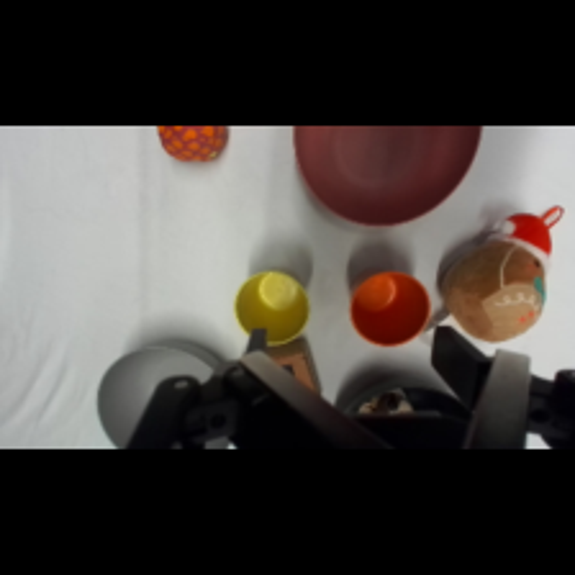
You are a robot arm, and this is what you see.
Judging by eye, the orange cup at (388, 309) is 38.1 cm from the camera.
Measured across, the orange cup at (388, 309) comes to 8.6 cm.
The distance from the camera to the yellow cup at (273, 301) is 39.5 cm.
